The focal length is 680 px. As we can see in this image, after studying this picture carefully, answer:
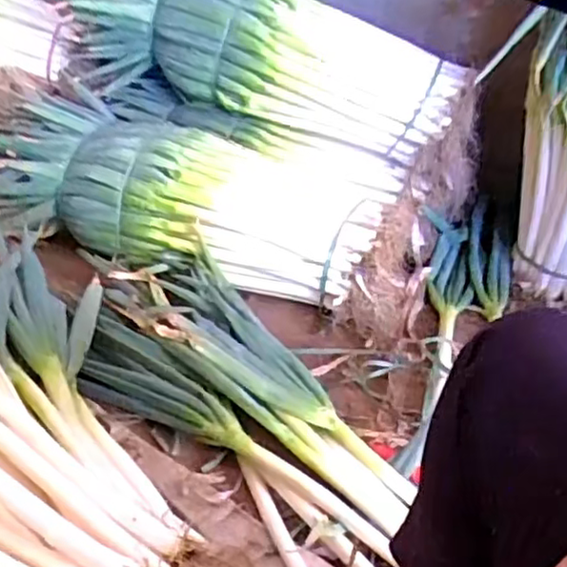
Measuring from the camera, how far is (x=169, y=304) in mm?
1119

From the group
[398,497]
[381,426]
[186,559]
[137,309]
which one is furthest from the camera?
[137,309]

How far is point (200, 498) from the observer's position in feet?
2.942

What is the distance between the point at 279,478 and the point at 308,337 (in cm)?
39.2

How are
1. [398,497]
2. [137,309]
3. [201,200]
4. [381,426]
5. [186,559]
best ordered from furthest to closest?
[201,200] → [137,309] → [381,426] → [398,497] → [186,559]

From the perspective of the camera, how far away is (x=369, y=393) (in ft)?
3.618

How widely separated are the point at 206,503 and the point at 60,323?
33.4 cm

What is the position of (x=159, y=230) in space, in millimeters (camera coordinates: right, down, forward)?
(-222, -95, 1224)

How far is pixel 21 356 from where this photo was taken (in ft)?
2.712

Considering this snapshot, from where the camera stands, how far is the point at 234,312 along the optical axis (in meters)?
1.119

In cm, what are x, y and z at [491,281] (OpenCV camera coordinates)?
(38.3, -0.2, 127.6)

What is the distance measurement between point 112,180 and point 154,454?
1.743 ft

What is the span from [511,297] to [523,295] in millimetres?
27

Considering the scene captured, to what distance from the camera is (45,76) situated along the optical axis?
161.5 cm

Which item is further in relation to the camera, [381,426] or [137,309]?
[137,309]

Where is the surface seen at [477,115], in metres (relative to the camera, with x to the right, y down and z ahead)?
(0.315, -0.271, 1.143)

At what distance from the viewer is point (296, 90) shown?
133.5cm

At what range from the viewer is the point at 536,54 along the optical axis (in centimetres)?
102.7

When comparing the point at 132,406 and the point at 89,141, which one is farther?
the point at 89,141

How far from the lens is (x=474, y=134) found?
120.1 cm

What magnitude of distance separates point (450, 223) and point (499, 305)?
7.53 inches

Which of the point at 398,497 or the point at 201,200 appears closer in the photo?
the point at 398,497

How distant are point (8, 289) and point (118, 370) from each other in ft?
0.701
